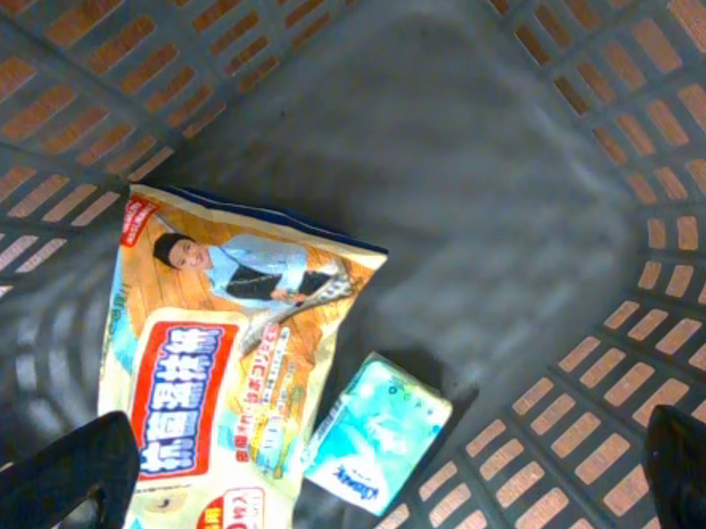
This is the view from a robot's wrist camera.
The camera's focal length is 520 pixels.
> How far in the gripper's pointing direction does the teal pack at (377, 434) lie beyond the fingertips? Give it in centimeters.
14.1cm ahead.
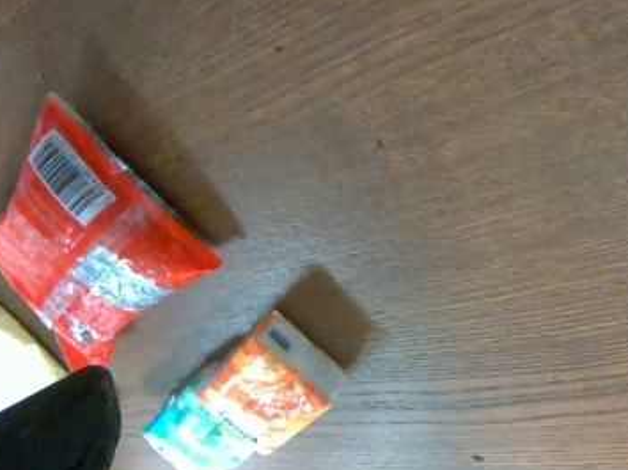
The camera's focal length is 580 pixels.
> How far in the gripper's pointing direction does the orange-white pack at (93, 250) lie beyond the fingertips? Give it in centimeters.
17.1cm ahead.
